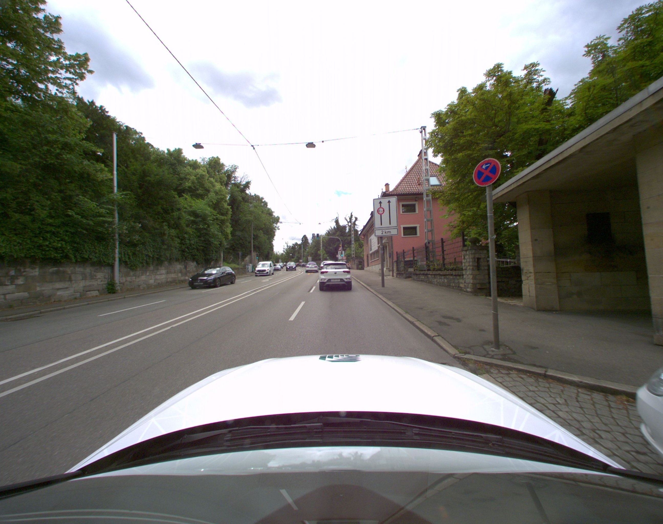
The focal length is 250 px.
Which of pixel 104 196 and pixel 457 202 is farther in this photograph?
pixel 104 196

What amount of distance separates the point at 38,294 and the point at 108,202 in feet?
16.7

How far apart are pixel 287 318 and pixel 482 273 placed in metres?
7.11

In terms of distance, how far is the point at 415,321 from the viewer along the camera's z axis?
579 cm

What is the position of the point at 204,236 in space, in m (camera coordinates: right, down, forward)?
(-11.85, -2.11, 22.30)

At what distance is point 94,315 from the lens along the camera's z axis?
7.99m

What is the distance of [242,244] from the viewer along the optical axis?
1595 inches

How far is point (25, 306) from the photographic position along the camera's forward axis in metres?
9.63

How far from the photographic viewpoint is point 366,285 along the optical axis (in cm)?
1422

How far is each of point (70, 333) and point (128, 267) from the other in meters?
10.9

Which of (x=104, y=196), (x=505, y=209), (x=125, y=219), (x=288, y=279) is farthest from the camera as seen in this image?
(x=288, y=279)

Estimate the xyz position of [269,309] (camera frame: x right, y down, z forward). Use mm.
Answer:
(-2183, 1584, 8136)

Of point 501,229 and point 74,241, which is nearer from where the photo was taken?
point 501,229

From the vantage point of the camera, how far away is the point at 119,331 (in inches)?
232

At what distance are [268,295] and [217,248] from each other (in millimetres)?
16378

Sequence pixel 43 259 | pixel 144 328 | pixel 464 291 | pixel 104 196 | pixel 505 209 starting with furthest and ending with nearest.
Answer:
1. pixel 104 196
2. pixel 43 259
3. pixel 464 291
4. pixel 505 209
5. pixel 144 328

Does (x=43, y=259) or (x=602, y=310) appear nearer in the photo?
(x=602, y=310)

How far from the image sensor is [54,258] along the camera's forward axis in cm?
1060

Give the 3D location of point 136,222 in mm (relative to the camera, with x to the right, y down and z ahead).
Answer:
(-12028, -2274, 14925)

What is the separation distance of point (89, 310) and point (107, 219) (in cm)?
482

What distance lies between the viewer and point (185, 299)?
36.9 feet

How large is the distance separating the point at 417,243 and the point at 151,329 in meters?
18.3

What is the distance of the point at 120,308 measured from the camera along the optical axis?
923 cm
